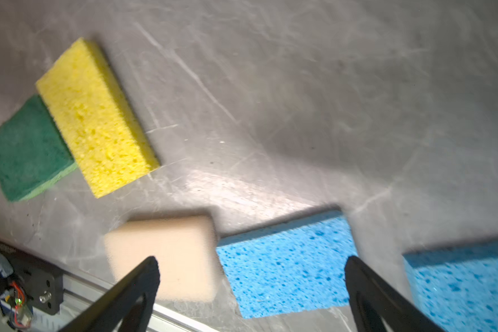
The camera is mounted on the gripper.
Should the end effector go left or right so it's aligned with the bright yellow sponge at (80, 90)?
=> Left.
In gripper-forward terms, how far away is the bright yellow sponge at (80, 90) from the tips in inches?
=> 4.7in.
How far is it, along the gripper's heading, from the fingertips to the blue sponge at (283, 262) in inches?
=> 2.0in.
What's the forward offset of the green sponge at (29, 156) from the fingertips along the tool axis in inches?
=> 4.6in.
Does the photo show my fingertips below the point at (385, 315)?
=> No.
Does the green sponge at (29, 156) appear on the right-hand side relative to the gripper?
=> No.
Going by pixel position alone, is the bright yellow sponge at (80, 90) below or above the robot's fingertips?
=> Above.
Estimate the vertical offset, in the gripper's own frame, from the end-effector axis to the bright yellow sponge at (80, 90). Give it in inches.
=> Up: 2.5in.
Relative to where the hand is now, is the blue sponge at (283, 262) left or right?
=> Right.
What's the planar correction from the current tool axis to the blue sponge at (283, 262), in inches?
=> Right: 1.1in; down: 2.6in.
